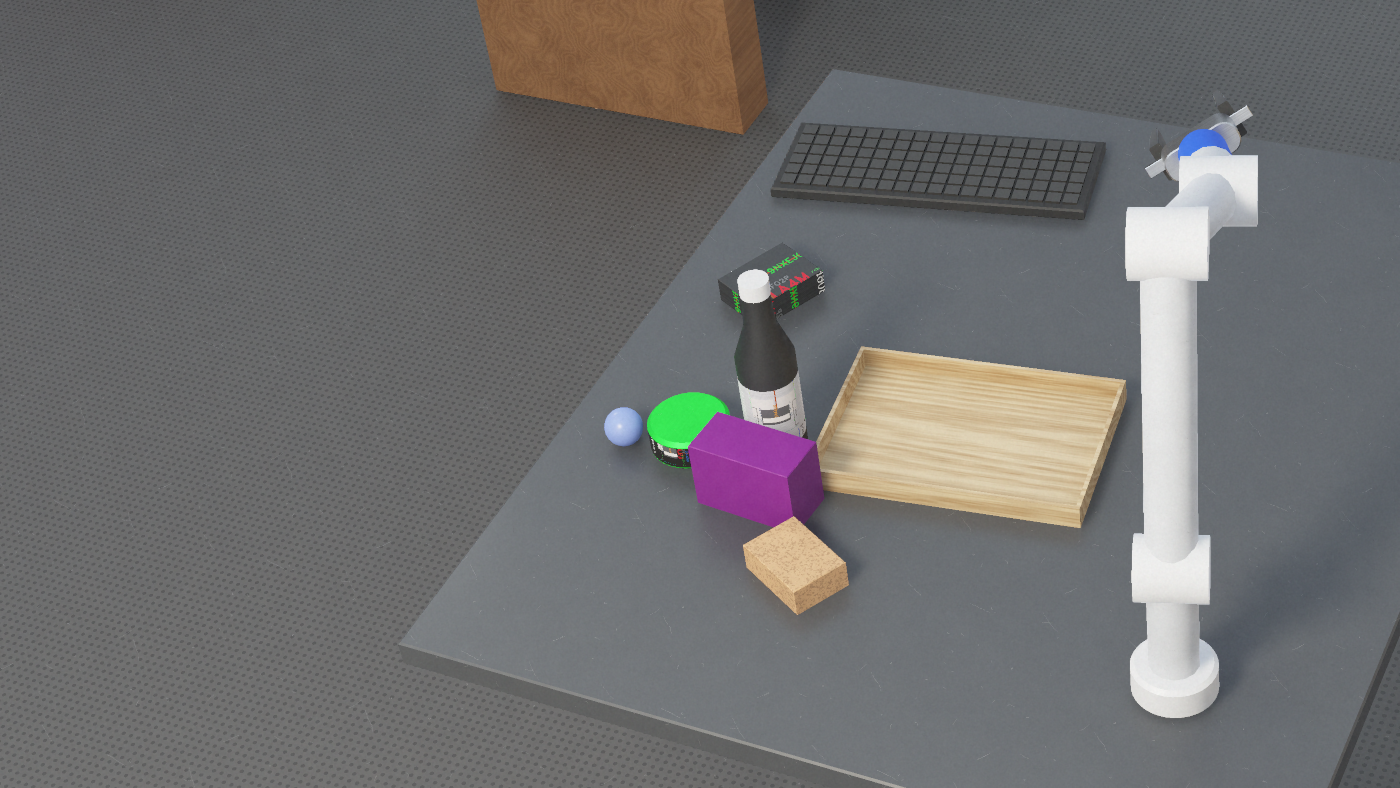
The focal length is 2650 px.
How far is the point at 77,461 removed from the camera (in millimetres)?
4061

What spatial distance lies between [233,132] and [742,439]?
7.658 feet

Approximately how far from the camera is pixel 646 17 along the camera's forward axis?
14.439 feet

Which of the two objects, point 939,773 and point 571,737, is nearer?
point 939,773

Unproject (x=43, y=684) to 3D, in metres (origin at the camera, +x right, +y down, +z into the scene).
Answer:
(-0.916, 0.405, 3.701)

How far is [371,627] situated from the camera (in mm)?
3699

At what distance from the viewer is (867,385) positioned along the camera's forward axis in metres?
2.738

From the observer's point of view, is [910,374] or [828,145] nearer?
[910,374]

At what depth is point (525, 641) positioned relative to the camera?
99.52 inches

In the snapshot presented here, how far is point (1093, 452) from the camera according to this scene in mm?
2615

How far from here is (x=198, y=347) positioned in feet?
13.900

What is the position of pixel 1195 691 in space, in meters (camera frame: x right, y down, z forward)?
(0.434, 0.261, 2.324)

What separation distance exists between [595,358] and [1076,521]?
1.637m

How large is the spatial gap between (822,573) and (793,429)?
0.182m

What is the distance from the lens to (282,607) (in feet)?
12.316

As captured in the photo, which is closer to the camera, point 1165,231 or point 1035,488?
point 1165,231

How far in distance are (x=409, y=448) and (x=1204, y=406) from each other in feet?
5.346
